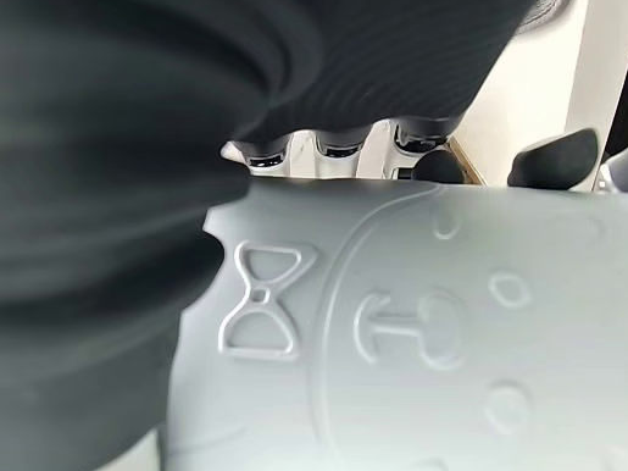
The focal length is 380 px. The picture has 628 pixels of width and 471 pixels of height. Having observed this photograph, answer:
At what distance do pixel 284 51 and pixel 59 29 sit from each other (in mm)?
34

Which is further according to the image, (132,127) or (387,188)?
(387,188)

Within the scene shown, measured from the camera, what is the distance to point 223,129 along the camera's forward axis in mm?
62

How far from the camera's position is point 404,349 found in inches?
3.29

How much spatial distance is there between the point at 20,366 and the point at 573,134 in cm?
14.3

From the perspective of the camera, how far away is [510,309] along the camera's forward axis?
89mm

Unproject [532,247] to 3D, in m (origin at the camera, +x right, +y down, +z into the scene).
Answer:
(0.053, 0.003, 0.097)

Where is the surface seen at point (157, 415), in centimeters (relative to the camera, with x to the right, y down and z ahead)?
(-2.9, 3.4, 7.1)

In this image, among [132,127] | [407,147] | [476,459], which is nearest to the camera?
[132,127]

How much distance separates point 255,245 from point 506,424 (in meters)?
0.07

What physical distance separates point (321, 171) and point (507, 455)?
0.321 feet

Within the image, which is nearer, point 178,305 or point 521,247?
point 178,305

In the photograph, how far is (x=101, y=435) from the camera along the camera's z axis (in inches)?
2.47

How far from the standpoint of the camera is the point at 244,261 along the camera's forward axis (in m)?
0.09

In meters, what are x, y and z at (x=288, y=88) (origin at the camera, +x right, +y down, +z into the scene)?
(-0.005, -0.028, 0.074)

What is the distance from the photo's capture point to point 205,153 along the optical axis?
62 mm

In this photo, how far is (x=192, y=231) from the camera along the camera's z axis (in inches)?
2.60

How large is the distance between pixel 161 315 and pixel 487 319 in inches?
2.70

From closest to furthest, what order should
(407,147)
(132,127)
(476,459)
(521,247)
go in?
(132,127)
(476,459)
(521,247)
(407,147)

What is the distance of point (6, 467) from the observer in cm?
5.9

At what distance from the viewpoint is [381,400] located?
7.8 centimetres

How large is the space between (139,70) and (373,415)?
0.07 meters

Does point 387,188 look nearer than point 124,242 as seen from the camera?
No
